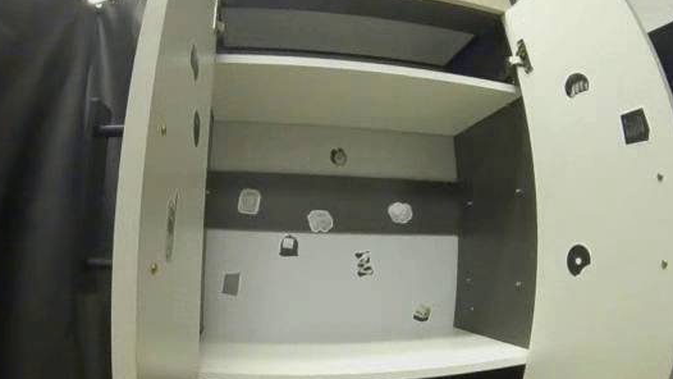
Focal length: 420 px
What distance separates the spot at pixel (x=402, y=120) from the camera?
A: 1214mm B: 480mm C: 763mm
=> C: 763mm
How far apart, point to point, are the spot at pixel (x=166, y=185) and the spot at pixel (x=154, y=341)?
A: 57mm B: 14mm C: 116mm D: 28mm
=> C: 116mm
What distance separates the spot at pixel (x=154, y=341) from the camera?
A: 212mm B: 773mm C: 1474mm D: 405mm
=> A: 212mm
